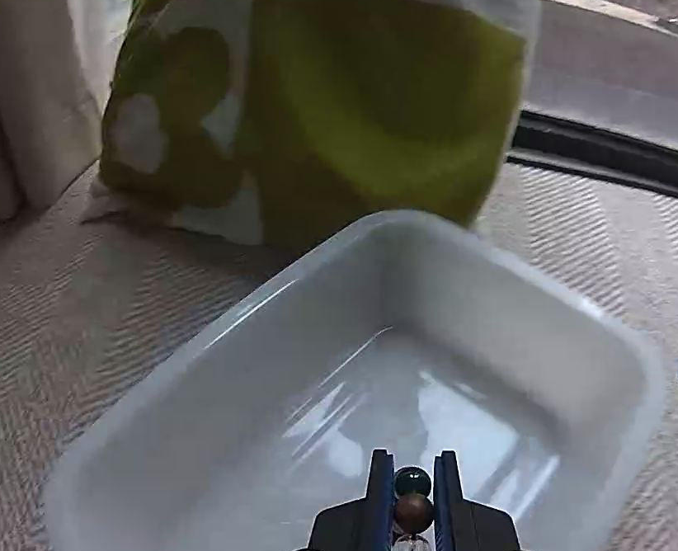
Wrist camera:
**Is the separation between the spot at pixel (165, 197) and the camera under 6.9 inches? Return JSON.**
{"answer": false}

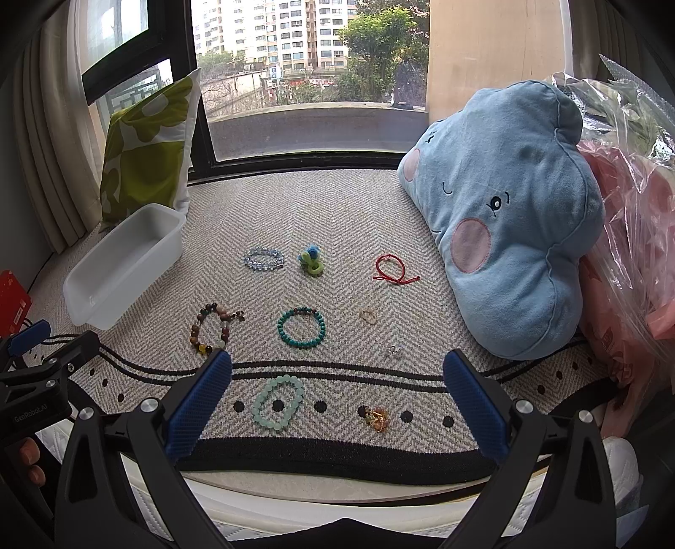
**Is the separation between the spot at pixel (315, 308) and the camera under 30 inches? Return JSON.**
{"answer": true}

